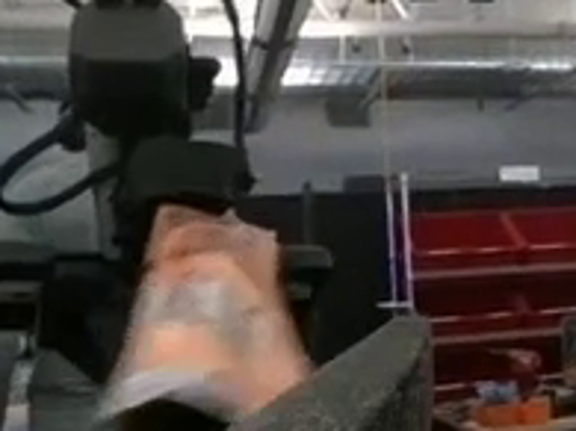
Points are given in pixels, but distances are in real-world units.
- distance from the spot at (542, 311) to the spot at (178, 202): 366 centimeters.
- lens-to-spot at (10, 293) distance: 52 centimeters.
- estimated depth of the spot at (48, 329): 53 centimeters.
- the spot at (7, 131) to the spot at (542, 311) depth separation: 118 centimeters.
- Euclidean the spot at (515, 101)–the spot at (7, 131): 254 centimeters.
